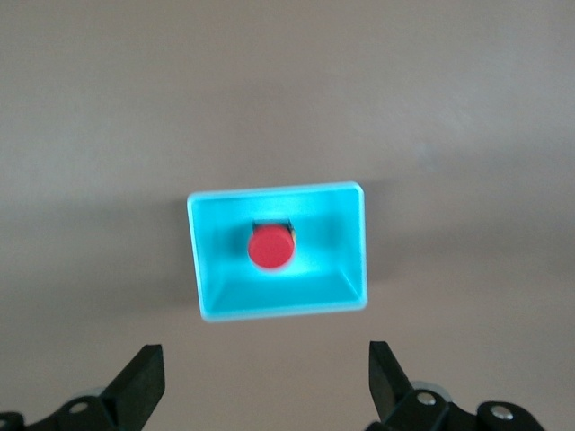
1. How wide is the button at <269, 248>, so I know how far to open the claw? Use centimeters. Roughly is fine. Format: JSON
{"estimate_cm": 4}
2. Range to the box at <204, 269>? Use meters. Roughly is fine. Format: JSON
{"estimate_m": 0.30}
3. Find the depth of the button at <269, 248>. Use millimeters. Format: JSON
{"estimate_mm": 276}
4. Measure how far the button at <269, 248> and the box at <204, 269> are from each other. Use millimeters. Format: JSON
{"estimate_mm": 67}
